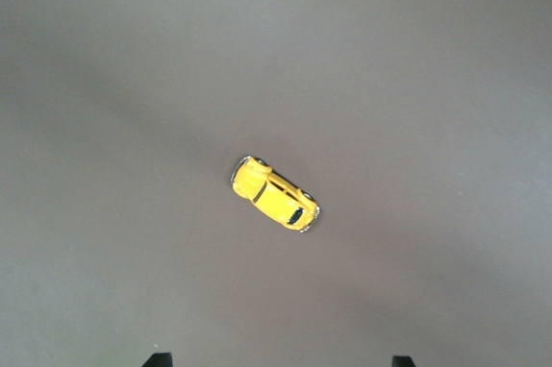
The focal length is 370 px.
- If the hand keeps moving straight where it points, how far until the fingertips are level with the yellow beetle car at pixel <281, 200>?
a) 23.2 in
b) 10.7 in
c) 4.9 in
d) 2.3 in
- b
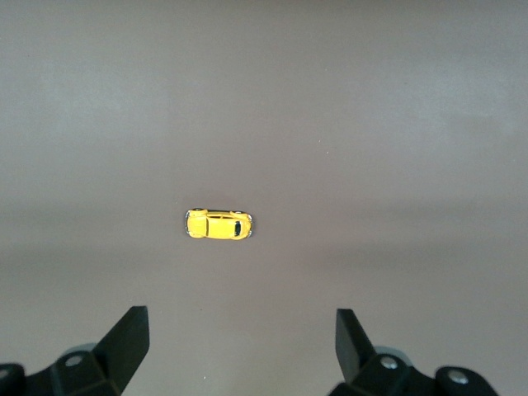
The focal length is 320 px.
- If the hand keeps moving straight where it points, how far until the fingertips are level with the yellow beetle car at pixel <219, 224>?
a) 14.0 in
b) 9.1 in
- a
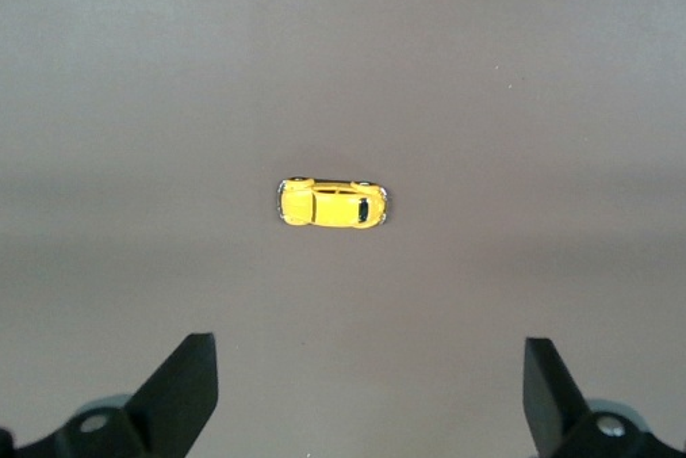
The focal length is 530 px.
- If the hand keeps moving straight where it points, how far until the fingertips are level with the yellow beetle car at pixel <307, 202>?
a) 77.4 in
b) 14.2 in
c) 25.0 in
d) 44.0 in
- b
